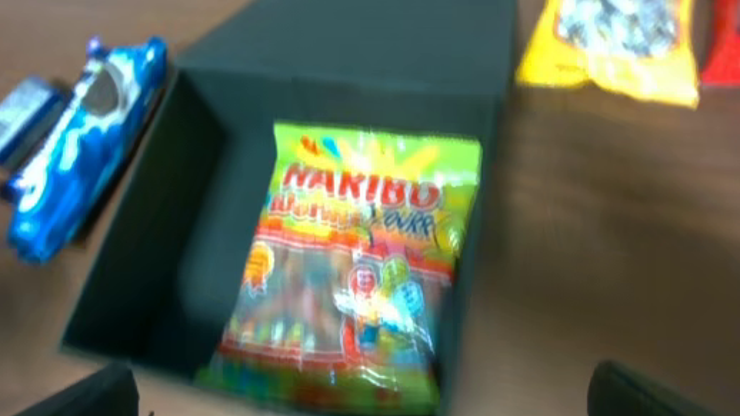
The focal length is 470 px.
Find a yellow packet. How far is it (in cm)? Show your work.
Location: (612, 32)
Edges: (530, 40), (689, 40)
Size in pixels = 689 - 530 = 159 px
True size: about 10.1 cm
Distance from the camera = focal length * true size / size in pixels = 470 * 10.1 / 159 = 29.9 cm
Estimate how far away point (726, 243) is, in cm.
27.4
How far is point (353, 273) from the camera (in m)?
0.284
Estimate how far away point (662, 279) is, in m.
0.273
